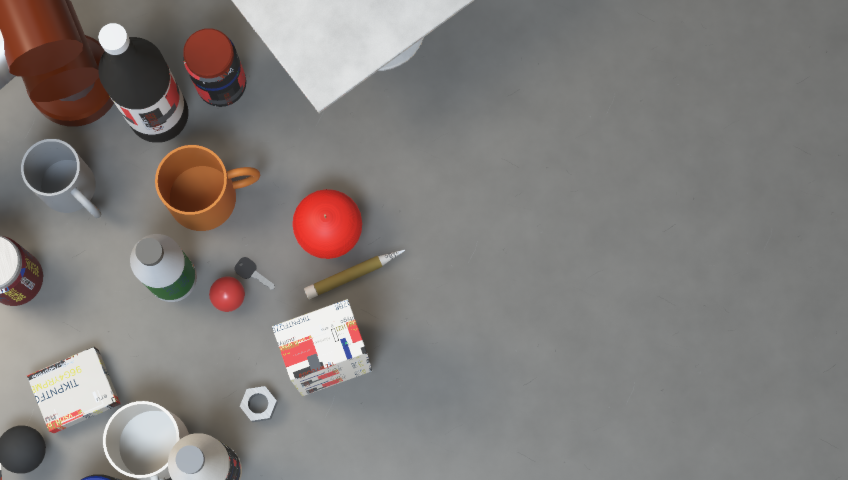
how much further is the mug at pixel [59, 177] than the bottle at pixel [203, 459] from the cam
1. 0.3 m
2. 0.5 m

1.

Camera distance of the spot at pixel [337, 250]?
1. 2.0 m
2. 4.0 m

1.

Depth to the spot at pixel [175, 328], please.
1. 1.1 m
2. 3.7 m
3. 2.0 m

3.

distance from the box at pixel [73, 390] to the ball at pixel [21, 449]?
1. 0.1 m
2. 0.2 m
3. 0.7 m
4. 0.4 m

1.

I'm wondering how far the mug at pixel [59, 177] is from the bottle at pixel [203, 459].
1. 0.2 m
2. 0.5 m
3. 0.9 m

2.

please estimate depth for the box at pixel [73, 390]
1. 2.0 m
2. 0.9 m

1.

